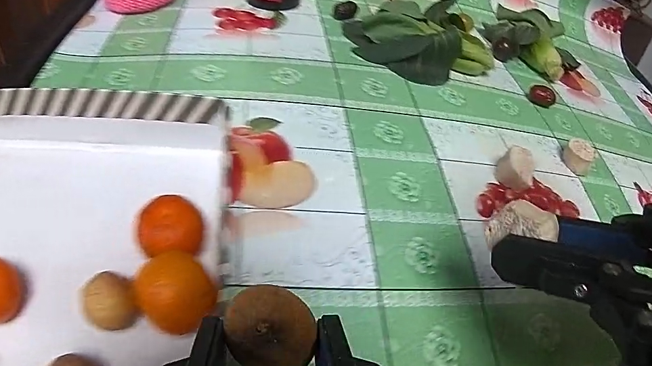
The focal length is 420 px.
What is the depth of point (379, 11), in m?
0.348
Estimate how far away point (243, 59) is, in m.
0.311
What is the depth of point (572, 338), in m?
0.182
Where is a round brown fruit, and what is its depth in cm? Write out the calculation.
Location: (268, 324)
Edges: (225, 331), (316, 331)
Apparent size = 316 - 225 = 91 px
Actual size: about 2.5 cm
Depth = focal length * actual size / apparent size = 420 * 2.5 / 91 = 11.5 cm
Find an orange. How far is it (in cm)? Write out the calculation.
Location: (174, 290)
Edges: (148, 318), (201, 265)
Apparent size = sqrt((201 - 148)^2 + (318 - 265)^2) = 75 px
Actual size: about 2.9 cm
Depth = focal length * actual size / apparent size = 420 * 2.9 / 75 = 16.2 cm
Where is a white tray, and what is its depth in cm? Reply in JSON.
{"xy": [42, 180], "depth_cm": 20.8}
